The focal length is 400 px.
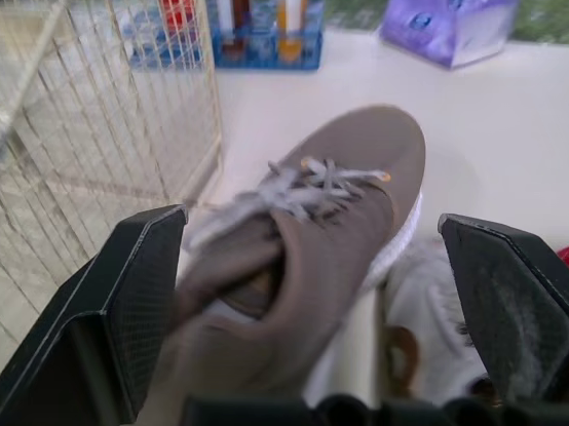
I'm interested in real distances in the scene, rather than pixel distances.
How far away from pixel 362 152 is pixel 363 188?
0.035m

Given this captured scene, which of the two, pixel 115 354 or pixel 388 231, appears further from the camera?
pixel 388 231

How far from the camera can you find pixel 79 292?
2.45 inches

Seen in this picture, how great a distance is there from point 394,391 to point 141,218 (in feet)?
0.463

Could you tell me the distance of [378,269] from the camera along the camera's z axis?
0.202 meters

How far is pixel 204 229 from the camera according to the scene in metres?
0.178

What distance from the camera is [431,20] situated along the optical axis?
1.421 ft

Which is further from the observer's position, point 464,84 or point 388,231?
point 464,84

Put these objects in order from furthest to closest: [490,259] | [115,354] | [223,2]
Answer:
[223,2], [490,259], [115,354]

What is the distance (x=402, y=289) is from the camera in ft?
0.647

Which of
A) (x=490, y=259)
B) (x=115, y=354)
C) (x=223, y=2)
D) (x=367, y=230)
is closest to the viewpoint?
(x=115, y=354)

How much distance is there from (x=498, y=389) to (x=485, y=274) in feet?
0.073

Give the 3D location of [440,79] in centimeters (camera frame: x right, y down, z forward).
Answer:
(16.5, -14.2, 42.8)

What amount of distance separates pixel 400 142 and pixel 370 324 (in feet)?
0.357

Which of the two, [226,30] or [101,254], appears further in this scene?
[226,30]

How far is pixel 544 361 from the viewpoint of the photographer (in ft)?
0.219

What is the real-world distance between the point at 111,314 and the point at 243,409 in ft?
0.081

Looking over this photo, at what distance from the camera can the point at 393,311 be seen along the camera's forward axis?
0.194 m

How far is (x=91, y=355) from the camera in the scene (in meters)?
0.060

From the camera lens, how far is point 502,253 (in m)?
0.078

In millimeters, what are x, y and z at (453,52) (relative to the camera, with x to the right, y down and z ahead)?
(180, -172, 430)

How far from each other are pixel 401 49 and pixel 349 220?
0.367 m

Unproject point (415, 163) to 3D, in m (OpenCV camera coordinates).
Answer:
(0.073, -0.028, 0.227)
